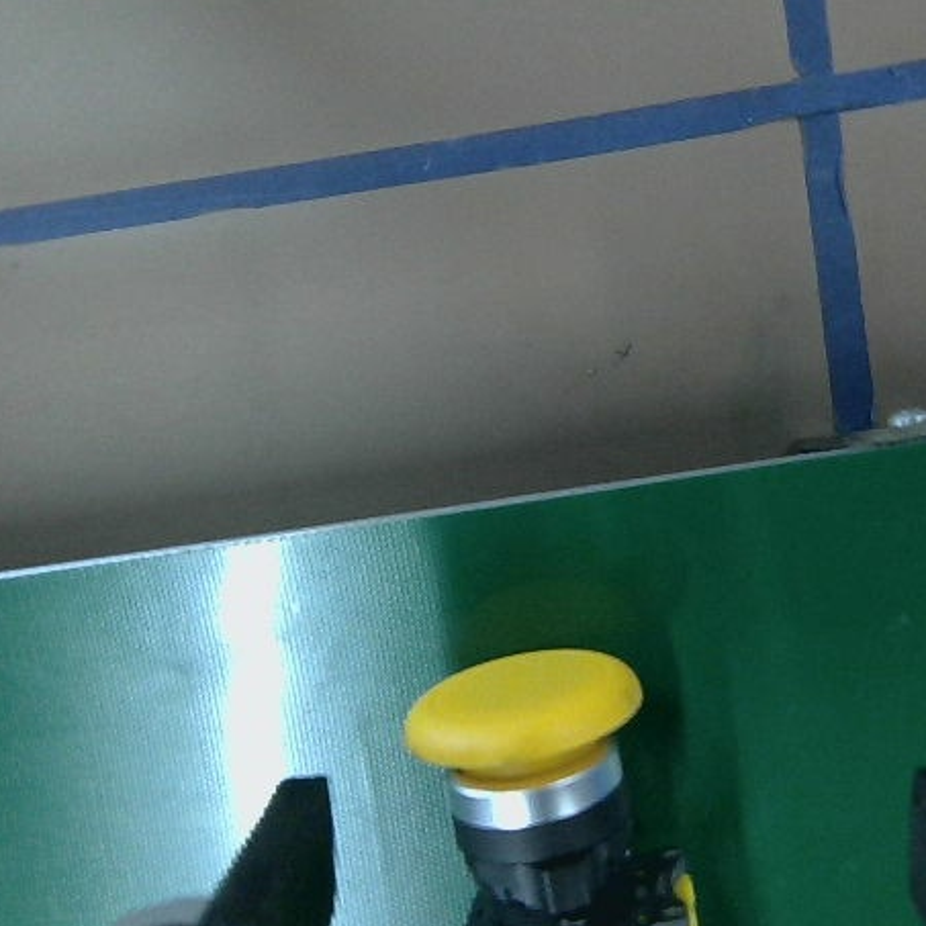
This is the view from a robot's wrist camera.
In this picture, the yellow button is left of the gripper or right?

Left.

